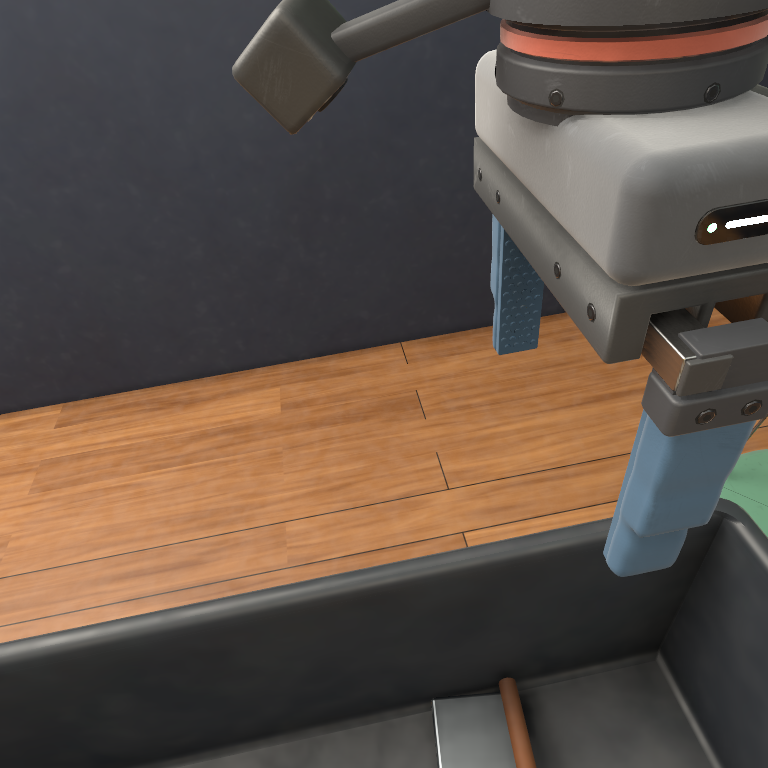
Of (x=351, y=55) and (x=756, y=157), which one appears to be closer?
(x=756, y=157)

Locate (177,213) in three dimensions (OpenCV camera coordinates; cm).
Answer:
(-59.3, -49.0, 163.3)

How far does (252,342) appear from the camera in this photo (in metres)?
1.954

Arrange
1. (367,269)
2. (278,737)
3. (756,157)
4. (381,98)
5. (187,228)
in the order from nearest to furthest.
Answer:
(756,157), (278,737), (381,98), (187,228), (367,269)

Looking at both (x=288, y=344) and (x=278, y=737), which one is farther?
(x=288, y=344)

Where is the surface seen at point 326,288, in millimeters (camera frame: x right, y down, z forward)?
(-189, -314, 1869)

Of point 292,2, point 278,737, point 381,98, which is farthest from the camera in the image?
point 381,98

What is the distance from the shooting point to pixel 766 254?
122mm

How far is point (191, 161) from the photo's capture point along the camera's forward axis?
1.550 m

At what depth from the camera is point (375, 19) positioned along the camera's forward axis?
0.138 m

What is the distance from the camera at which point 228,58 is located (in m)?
1.412

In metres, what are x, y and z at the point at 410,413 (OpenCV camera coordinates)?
(0.083, 0.092, 1.776)

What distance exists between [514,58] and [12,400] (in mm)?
2228

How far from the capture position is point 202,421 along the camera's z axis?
1.841 meters

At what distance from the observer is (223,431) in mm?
1796

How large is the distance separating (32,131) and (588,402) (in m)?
1.695

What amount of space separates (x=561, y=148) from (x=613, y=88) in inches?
0.65

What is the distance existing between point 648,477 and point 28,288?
6.381 ft

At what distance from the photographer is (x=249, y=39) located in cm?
139.4

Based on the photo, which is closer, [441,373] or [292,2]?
[292,2]

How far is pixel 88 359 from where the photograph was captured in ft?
6.196

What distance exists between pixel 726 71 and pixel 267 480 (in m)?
1.596

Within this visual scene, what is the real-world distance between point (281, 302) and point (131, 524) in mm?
808
